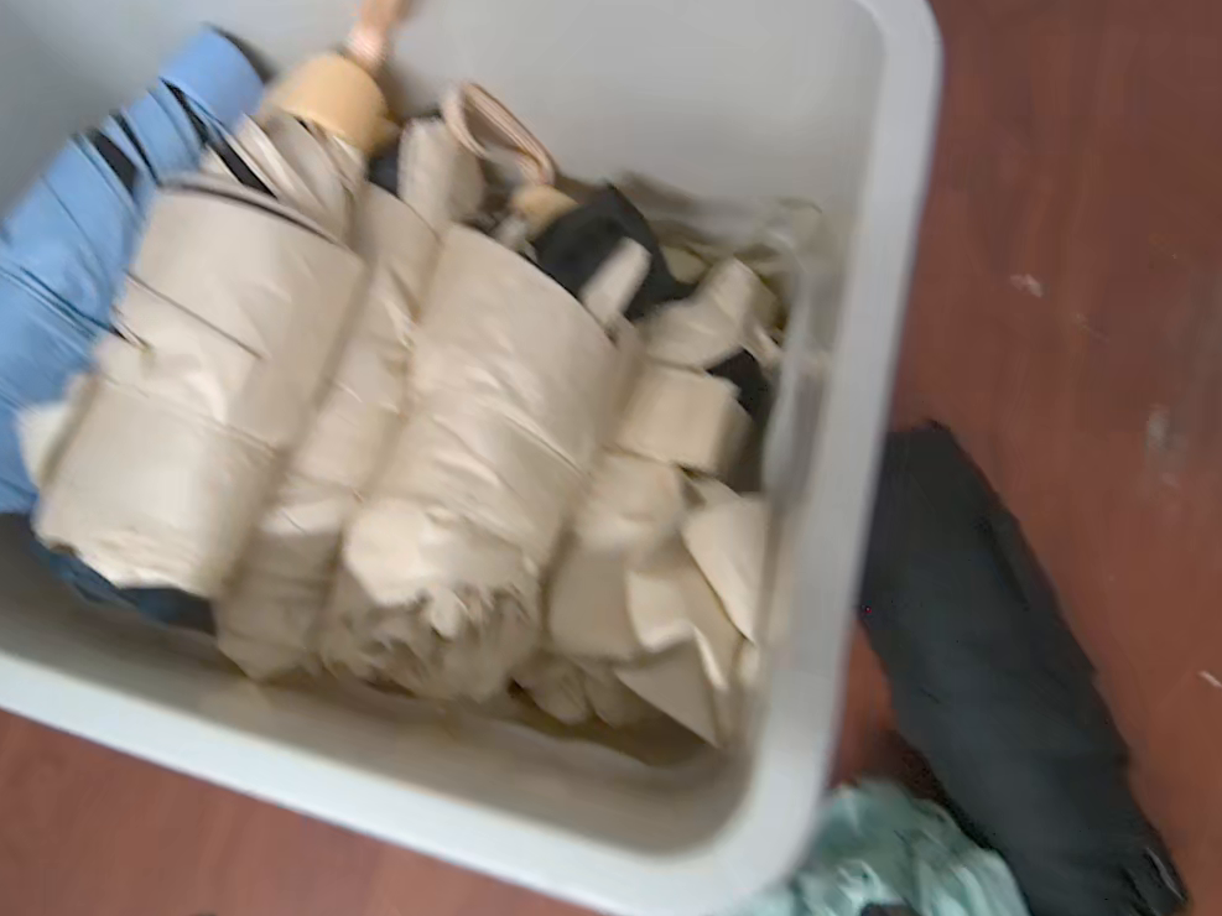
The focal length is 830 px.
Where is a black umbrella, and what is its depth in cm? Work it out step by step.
Pixel: (1002, 660)
Edge pixels: (965, 830), (1128, 746)
Apparent size = √((1128 − 965)² + (830 − 746)²) = 183 px
Physical size ≈ 5.4 cm
Depth = focal length × physical size / apparent size = 830 × 5.4 / 183 = 24.5 cm
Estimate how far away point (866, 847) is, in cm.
25.0
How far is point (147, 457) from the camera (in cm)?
23.4
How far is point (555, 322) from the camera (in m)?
0.249
